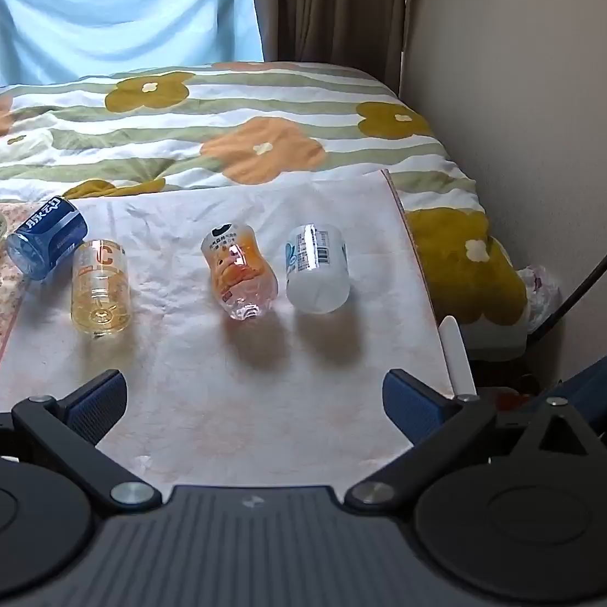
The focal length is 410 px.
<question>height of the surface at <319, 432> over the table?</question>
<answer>0.0 cm</answer>
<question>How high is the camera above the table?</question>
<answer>33.2 cm</answer>
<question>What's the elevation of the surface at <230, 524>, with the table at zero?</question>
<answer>26.9 cm</answer>
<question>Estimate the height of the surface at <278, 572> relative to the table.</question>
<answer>27.5 cm</answer>
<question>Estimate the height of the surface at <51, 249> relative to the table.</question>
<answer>3.6 cm</answer>
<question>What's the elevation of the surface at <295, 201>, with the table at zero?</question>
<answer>0.0 cm</answer>
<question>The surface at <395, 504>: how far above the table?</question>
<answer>26.7 cm</answer>
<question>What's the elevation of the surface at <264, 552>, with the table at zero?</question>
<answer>27.3 cm</answer>
